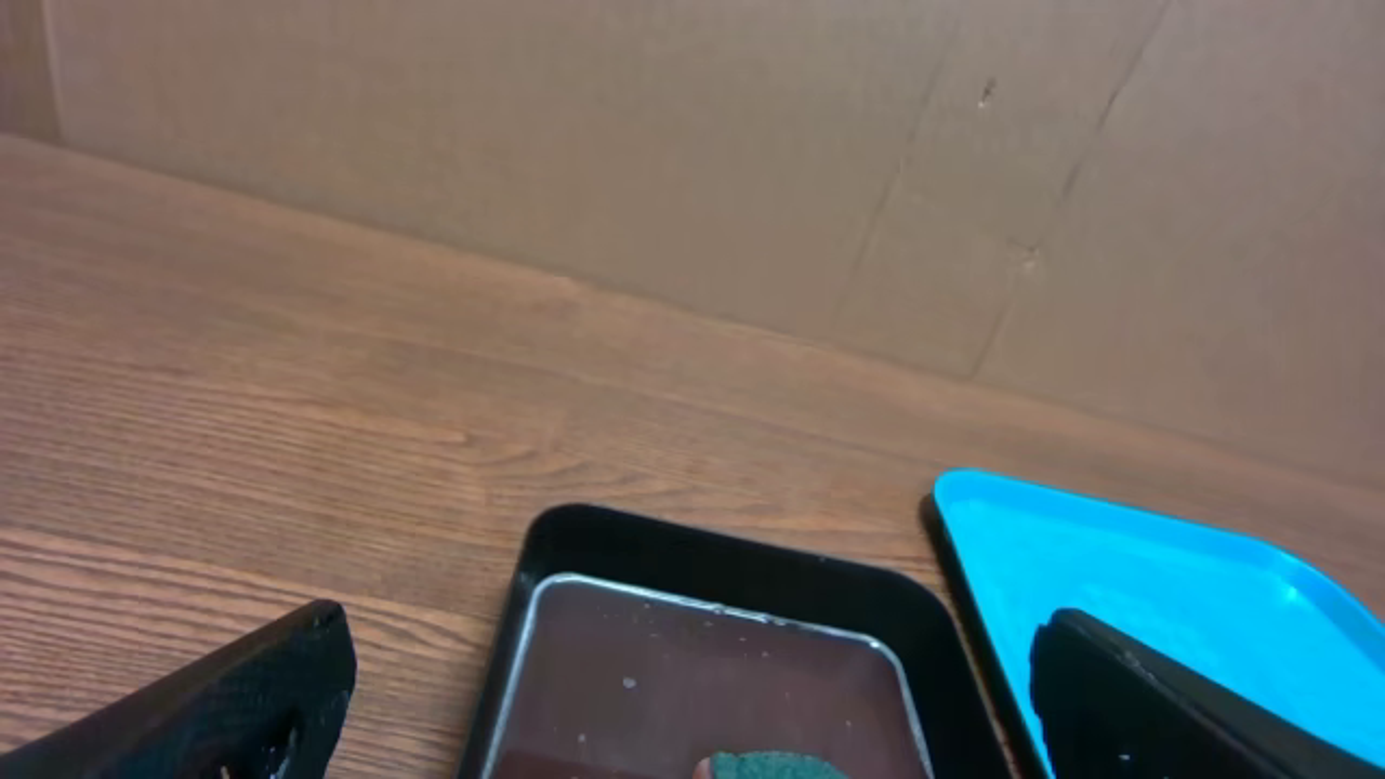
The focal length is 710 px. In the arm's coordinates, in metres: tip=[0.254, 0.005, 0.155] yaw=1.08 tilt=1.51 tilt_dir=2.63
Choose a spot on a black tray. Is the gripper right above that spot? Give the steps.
Black tray: at (609, 544)
Spot straight below the gripper: below the picture
Error right in the picture ≈ 0.002 m
Error up in the picture ≈ 0.171 m
Picture right, in the arm's axes = (cos(yaw), sin(yaw)) = (cos(1.08), sin(1.08)) = (0.471, 0.882)
Picture up, in the arm's axes = (-sin(yaw), cos(yaw)) = (-0.882, 0.471)
Move = error right * picture right + error up * picture up = 0.002 * (0.471, 0.882) + 0.171 * (-0.882, 0.471) = (-0.150, 0.082) m
New position = tip + move = (0.254, 0.005) + (-0.150, 0.082) = (0.104, 0.087) m
Length of the move = sqrt((-0.150)^2 + 0.082^2) = 0.171 m
Lined up (within 0.02 m)? 0.171 >= 0.02, so no
